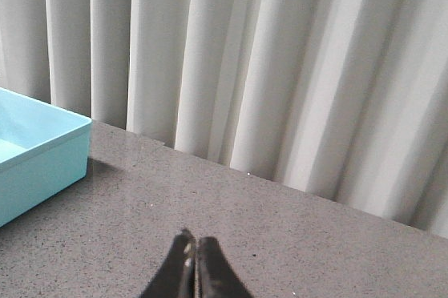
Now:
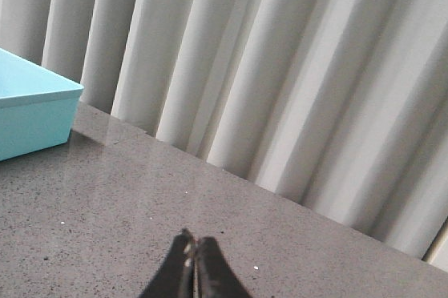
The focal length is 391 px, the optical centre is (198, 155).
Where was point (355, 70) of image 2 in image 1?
[376, 53]
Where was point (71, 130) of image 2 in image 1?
[89, 159]
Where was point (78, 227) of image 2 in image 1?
[106, 279]
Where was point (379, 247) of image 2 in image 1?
[425, 239]
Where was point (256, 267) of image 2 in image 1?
[293, 293]
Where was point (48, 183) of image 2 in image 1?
[72, 230]
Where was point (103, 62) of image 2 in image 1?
[110, 78]
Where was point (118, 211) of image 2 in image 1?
[144, 251]
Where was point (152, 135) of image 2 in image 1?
[171, 146]
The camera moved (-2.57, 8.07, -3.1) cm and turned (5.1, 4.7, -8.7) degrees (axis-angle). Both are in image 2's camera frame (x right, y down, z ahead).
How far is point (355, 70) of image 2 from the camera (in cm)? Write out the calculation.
Same point in image 1: (376, 53)
Lens distortion: small
Corrected for the turn = (376, 53) rotated by (-5.1, -4.7, 8.7) degrees = (346, 116)
Parallax in y = 116 - 70 = 46 px
Pixels from centre = 116 - 155 = -39 px
Depth = (focal length * move down - pixels from centre * move ahead) / parallax = (391 * 8.07 - (-39) * (-3.1)) / 46 = (3155.37 - 120.9) / 46 = 3034.47 / 46 = 66.0 cm
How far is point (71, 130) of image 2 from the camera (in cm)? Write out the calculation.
Same point in image 1: (89, 159)
Lens distortion: small
Corrected for the turn = (89, 159) rotated by (-5.1, -4.7, 8.7) degrees = (51, 175)
Parallax in y = 175 - 130 = 45 px
Pixels from centre = 175 - 155 = 20 px
Depth = (focal length * move down - pixels from centre * move ahead) / parallax = (391 * 8.07 - 20 * (-3.1)) / 45 = (3155.37 - (-62)) / 45 = 3217.37 / 45 = 71.5 cm
